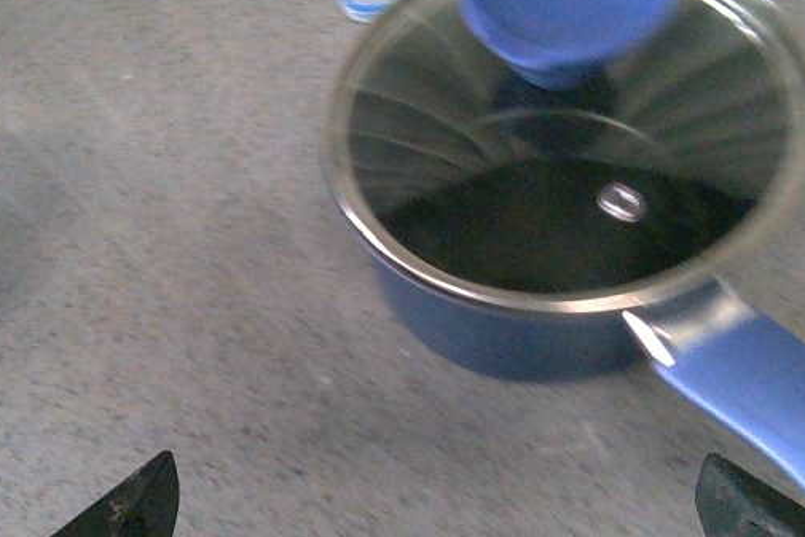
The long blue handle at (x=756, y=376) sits thirteen centimetres from the gripper's fingertips.
